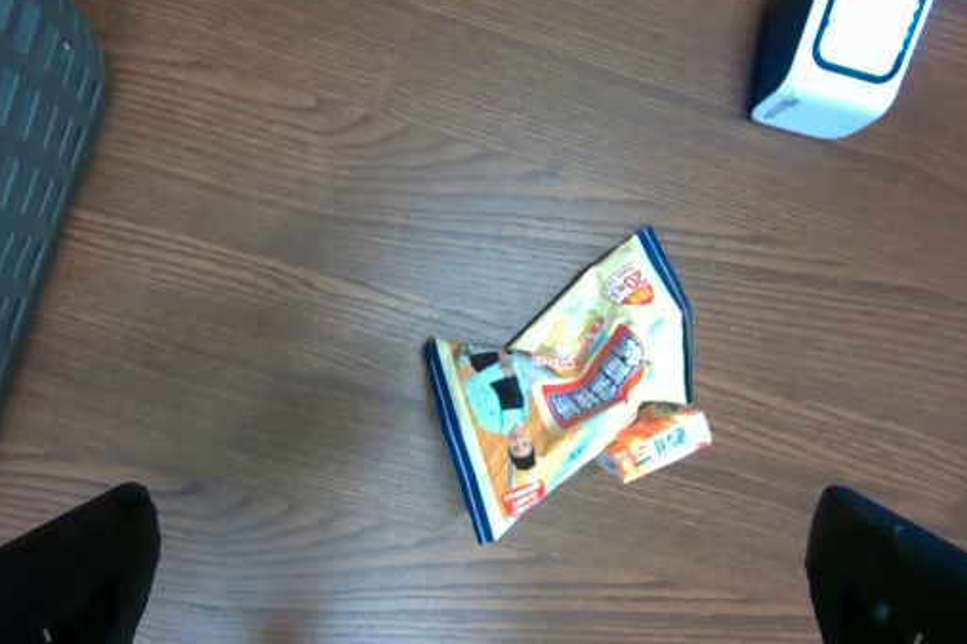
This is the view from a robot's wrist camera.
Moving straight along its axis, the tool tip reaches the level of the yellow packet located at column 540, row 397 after 28 centimeters.
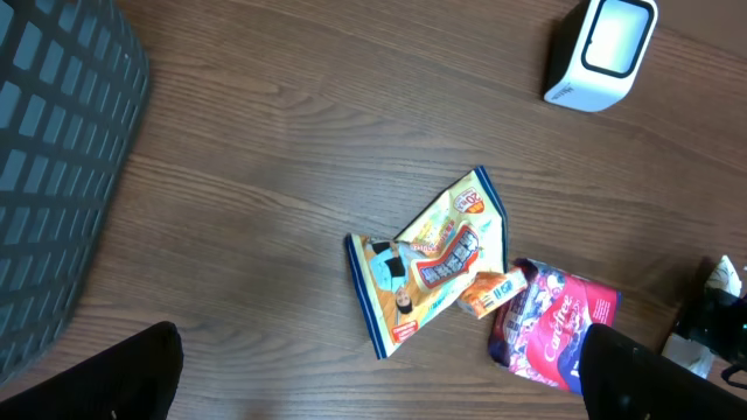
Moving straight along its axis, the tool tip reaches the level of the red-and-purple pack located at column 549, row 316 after 27 centimeters.
